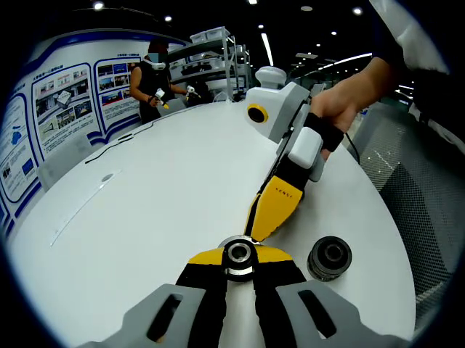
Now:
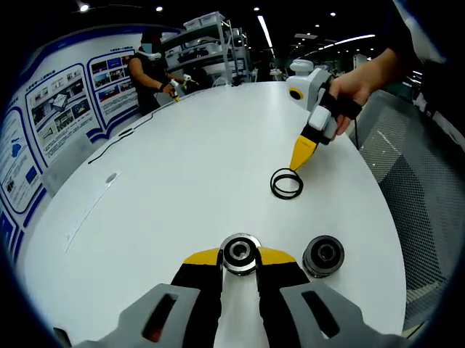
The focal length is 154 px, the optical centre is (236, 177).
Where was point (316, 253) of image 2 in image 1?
[323, 253]
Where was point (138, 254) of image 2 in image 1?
[127, 253]
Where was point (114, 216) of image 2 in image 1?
[106, 214]
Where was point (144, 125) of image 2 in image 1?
[144, 132]
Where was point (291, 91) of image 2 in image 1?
moved
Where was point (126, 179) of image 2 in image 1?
[123, 179]
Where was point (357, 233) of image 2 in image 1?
[360, 235]
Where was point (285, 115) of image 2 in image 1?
hidden
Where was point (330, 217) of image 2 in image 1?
[333, 220]
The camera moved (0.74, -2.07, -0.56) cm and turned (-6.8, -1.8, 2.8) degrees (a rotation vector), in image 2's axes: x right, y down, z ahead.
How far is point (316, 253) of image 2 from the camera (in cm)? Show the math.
Same point in image 1: (323, 253)
Lens distortion: too large to triangulate
Depth ≈ 11.5 cm
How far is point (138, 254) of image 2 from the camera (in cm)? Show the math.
Same point in image 1: (127, 253)
Lens distortion: too large to triangulate
Depth ≈ 15.5 cm
